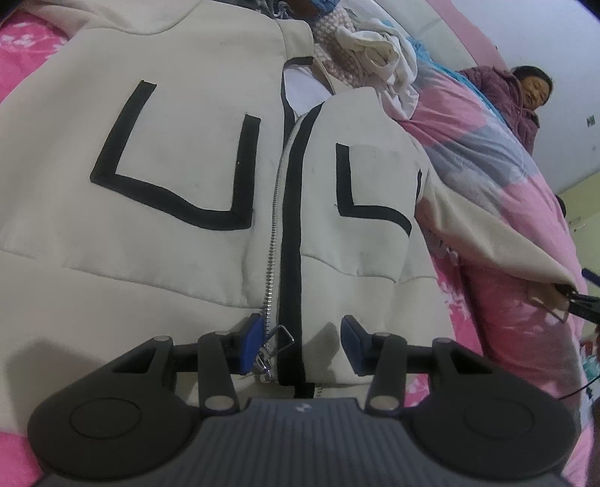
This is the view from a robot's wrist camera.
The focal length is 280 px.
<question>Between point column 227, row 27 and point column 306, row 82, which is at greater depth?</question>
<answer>point column 306, row 82</answer>
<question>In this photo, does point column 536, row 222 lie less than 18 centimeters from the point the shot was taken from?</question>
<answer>no</answer>
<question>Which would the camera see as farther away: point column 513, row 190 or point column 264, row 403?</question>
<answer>point column 513, row 190</answer>
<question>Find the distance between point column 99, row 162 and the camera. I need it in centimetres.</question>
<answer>13.2 centimeters</answer>
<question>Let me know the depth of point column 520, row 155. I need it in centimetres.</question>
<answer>39.2 centimeters</answer>
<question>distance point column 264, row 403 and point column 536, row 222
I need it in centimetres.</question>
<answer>54.1 centimeters</answer>
